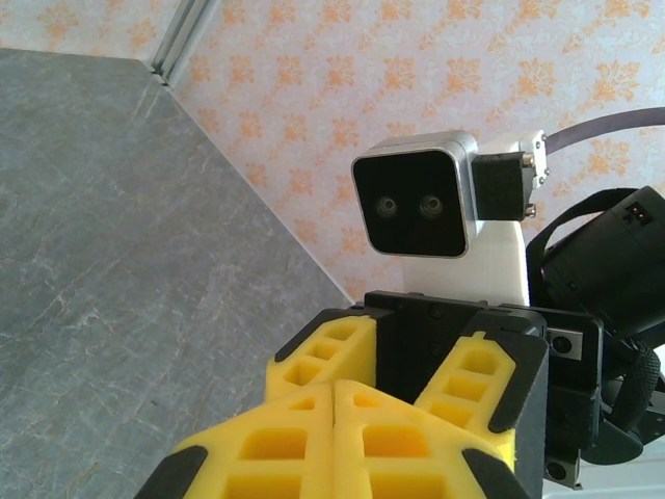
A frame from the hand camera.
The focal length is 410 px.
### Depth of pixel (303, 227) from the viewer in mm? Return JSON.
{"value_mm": 766}

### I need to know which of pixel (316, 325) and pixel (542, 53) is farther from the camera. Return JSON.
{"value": "pixel (542, 53)"}

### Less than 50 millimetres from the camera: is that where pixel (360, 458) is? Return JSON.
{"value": false}

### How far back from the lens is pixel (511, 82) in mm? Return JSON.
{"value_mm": 551}

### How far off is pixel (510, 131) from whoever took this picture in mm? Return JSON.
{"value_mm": 572}

